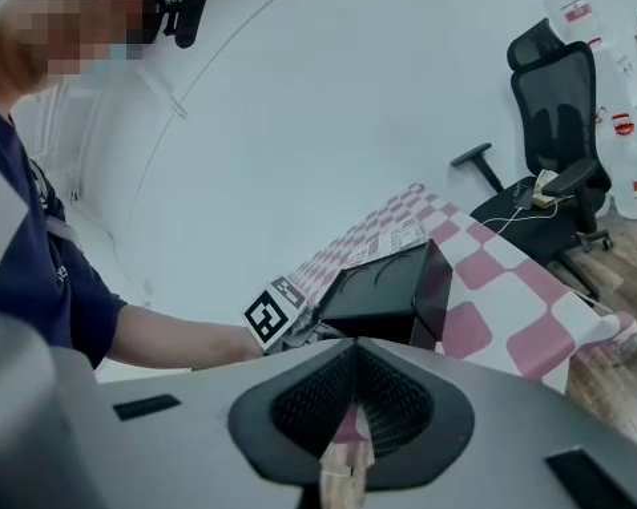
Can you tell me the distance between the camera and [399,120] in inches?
32.31

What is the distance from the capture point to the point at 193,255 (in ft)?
5.044

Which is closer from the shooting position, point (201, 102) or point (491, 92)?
point (491, 92)

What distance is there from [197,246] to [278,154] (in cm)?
96.2

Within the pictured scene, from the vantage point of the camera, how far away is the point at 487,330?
18.6 centimetres

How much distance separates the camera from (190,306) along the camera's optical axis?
1.852m

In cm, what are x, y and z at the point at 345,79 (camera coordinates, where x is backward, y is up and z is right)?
(-79.7, 88.4, 9.8)

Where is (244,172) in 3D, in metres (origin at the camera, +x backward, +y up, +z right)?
(-1.139, 0.482, -0.457)

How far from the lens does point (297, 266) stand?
1.332 meters

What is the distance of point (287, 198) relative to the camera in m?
1.144

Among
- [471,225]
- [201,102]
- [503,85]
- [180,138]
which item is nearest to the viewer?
[471,225]

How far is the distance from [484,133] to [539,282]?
3.442 ft

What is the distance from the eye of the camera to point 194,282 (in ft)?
5.490

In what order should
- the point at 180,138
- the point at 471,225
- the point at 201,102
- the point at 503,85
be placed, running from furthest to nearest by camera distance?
the point at 180,138 → the point at 201,102 → the point at 503,85 → the point at 471,225

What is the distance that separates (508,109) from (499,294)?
3.898 feet

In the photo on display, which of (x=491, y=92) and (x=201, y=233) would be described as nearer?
(x=491, y=92)

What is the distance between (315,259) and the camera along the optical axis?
1138mm

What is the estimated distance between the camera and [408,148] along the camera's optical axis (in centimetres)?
86.7

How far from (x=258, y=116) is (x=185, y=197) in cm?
79.2

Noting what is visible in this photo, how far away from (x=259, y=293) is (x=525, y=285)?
353mm

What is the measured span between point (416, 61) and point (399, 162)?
1.811 feet

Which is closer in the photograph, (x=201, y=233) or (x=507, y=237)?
(x=507, y=237)

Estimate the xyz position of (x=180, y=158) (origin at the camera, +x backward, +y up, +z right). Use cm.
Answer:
(-121.4, 63.5, -98.7)
